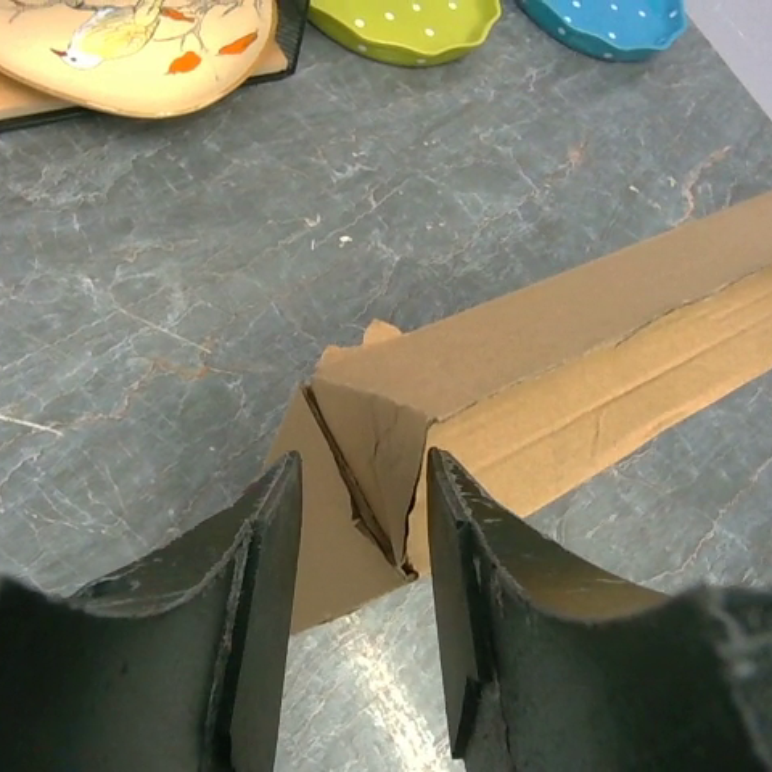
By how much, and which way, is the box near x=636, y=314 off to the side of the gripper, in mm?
To line the gripper up with the box near x=636, y=314, it needs to move 80 millimetres to the right.

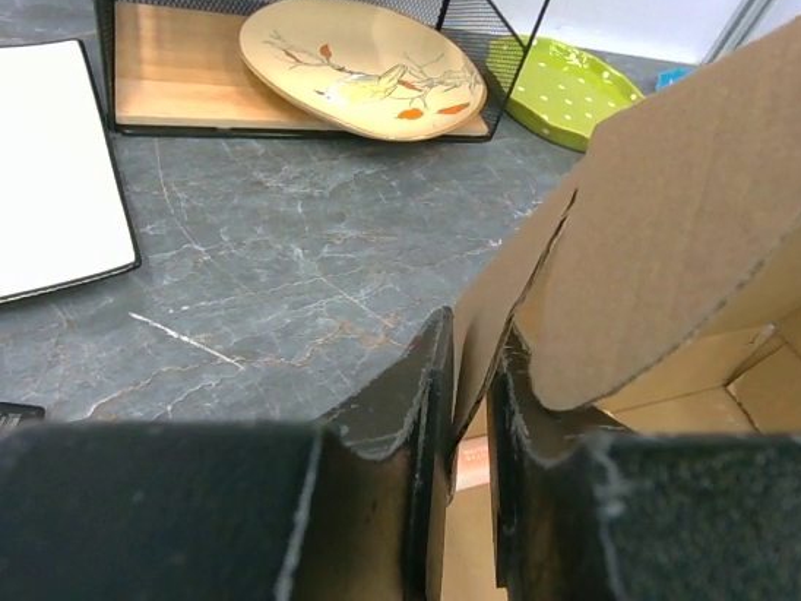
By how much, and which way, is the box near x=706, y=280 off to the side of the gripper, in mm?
To line the gripper up with the box near x=706, y=280, it needs to move 30 millimetres to the right.

